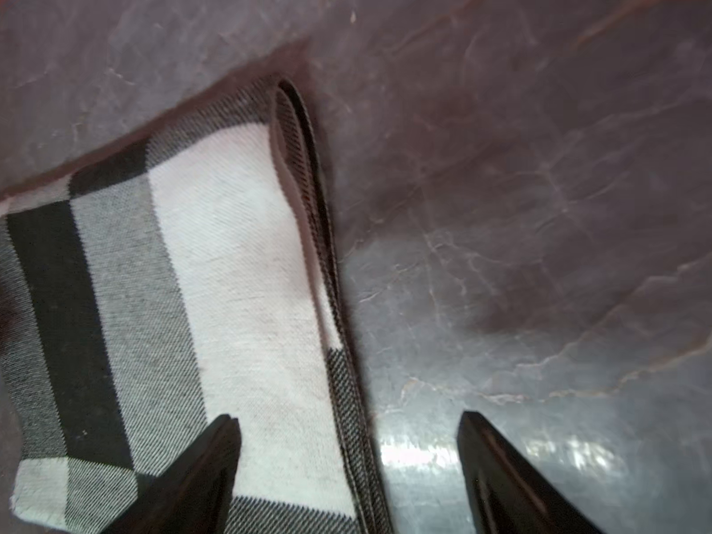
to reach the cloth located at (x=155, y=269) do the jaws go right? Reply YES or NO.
NO

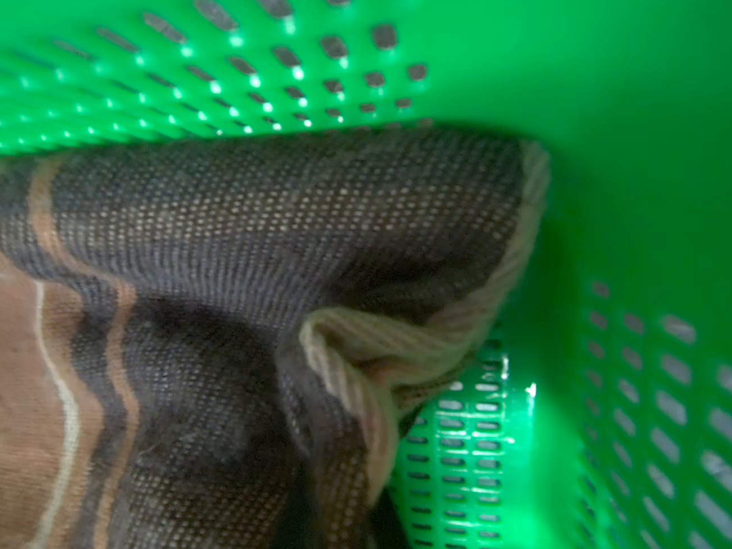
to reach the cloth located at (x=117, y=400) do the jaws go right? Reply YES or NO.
NO

